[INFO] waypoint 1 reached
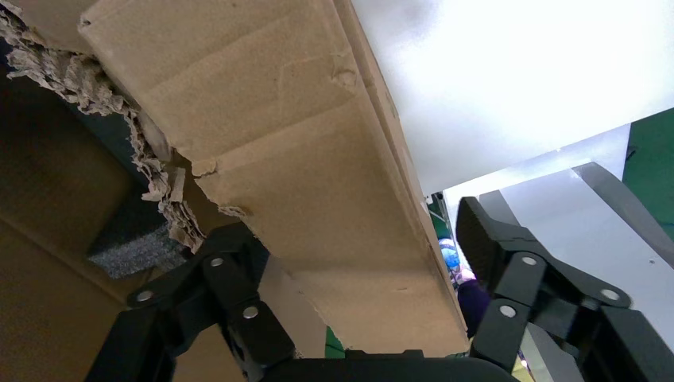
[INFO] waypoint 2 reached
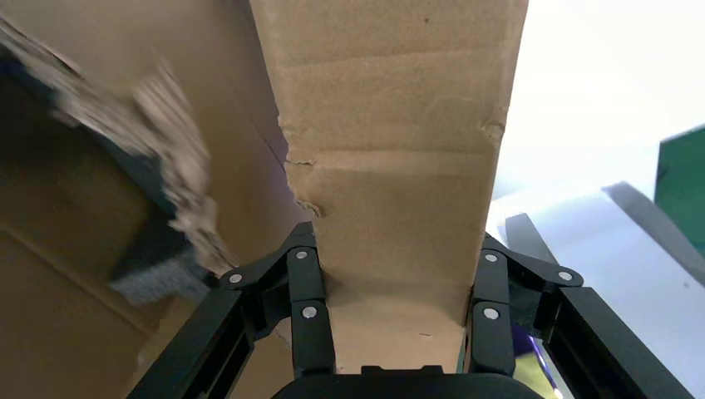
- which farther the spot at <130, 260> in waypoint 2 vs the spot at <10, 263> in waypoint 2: The spot at <130, 260> in waypoint 2.
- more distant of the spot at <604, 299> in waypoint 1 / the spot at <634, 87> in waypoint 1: The spot at <634, 87> in waypoint 1.
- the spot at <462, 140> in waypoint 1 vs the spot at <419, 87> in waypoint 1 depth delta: 58 millimeters.
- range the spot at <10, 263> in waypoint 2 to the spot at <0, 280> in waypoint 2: 14 millimeters.
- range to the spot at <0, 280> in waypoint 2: 274 millimeters.
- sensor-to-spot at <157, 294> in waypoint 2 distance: 348 millimeters.
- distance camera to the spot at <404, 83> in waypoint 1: 367 millimeters.
